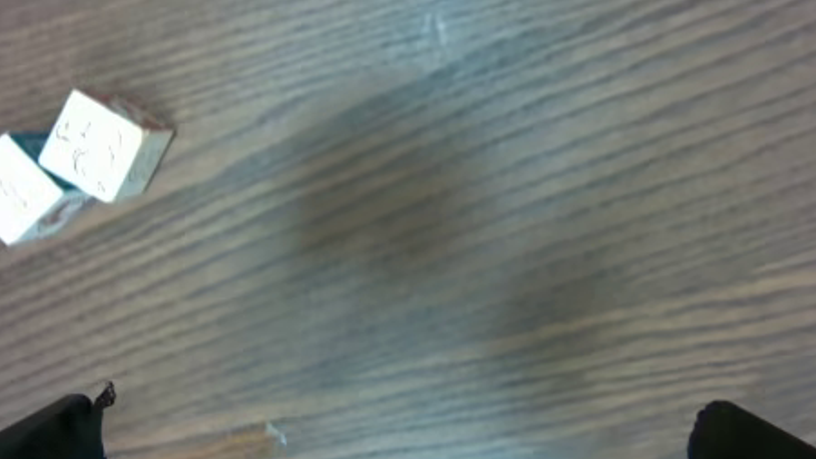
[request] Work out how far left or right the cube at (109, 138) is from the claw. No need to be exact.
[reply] left: 11 centimetres
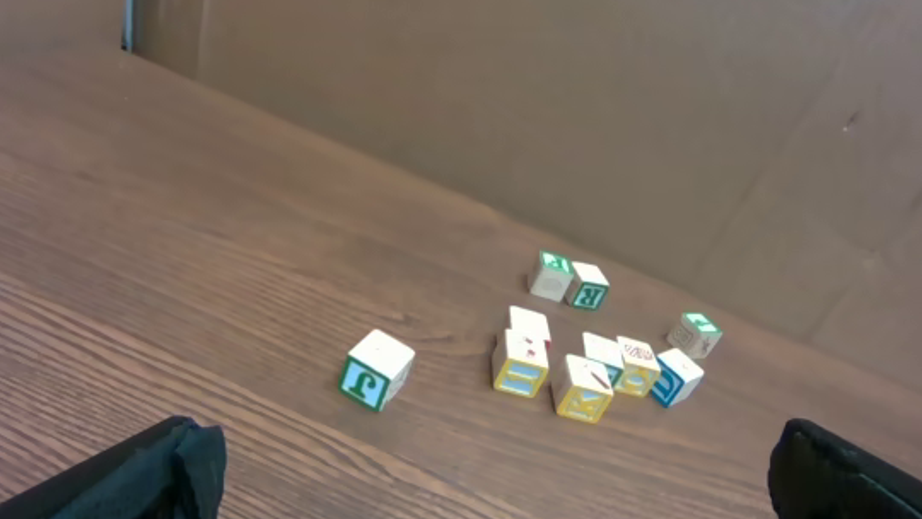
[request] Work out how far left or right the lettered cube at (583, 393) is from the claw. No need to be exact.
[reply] right: 7 centimetres
